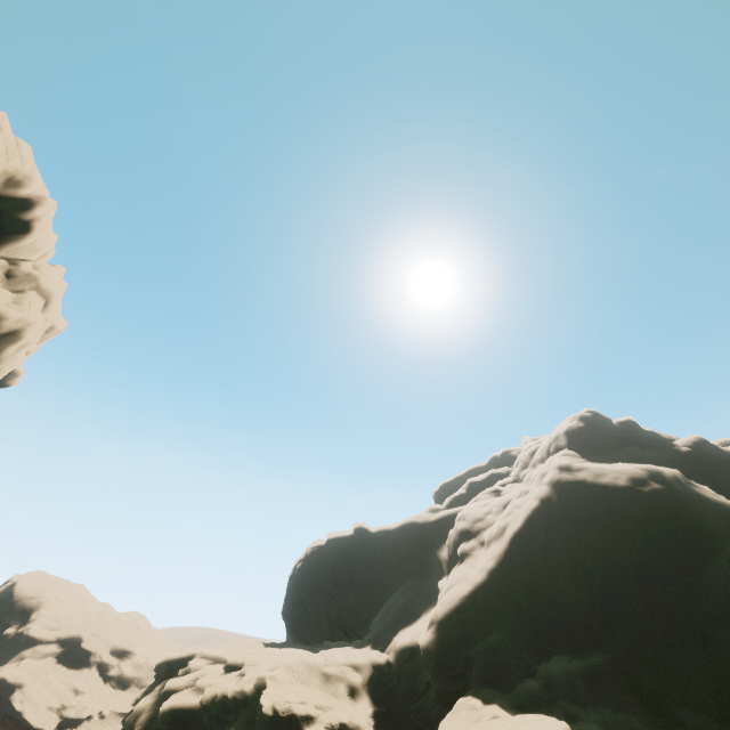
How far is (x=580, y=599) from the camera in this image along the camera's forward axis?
2412cm

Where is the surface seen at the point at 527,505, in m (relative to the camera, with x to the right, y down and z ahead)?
(13.21, 11.45, 29.66)

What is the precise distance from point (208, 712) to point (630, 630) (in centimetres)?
2680

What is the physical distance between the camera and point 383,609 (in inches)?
1357

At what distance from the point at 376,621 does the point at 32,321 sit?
119 ft

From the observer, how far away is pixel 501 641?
22.4 metres

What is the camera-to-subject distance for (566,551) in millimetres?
25984

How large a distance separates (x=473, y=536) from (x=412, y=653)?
11190mm

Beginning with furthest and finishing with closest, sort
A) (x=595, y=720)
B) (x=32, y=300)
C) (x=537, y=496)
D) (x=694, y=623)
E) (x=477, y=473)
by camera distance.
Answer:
(x=477, y=473) > (x=537, y=496) > (x=32, y=300) > (x=694, y=623) > (x=595, y=720)

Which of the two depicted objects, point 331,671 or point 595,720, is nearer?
point 595,720

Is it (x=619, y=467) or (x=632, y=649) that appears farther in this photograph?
(x=619, y=467)

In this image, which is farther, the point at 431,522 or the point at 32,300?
the point at 431,522

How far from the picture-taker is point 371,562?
4344 cm

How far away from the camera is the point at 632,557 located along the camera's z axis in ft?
77.5

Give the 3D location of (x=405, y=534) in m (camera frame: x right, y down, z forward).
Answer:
(4.65, 19.43, 41.88)

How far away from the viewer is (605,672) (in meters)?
20.1

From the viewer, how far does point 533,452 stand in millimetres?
45094

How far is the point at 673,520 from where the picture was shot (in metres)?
24.5

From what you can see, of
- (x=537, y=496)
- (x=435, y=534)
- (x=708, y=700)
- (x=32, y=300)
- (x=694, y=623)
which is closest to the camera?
(x=708, y=700)

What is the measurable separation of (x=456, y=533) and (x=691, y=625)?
56.9ft

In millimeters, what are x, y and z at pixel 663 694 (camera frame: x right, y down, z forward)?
(15335, 16918, 18766)

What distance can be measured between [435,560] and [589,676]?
19.6 meters

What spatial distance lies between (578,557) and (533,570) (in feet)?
10.8
